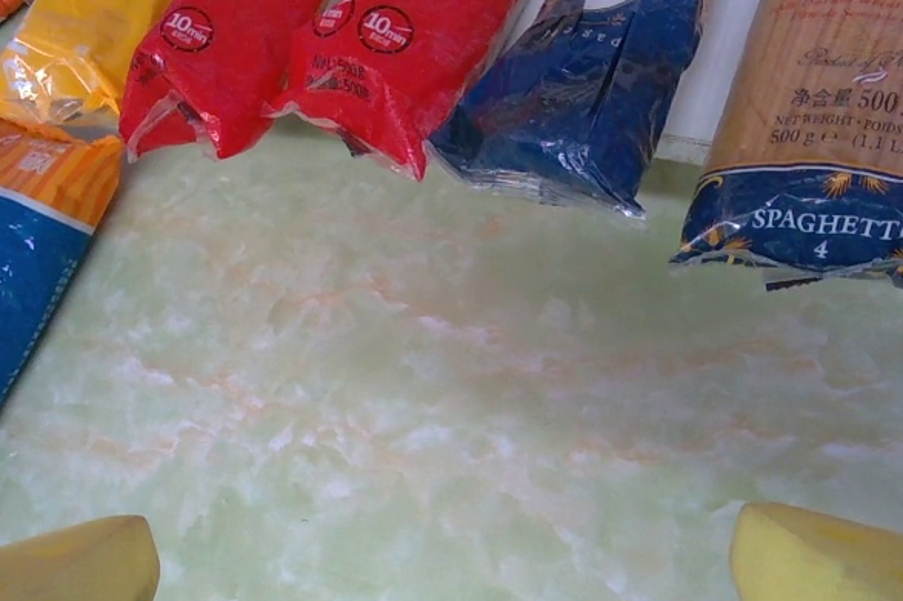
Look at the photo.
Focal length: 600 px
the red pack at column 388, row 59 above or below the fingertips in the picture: above
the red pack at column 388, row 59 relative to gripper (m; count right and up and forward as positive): (-0.02, 0.06, 0.17)
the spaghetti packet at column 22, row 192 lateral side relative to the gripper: left
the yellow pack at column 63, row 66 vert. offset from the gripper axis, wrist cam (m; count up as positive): 0.06
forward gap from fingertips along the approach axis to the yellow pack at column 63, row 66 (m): 0.22
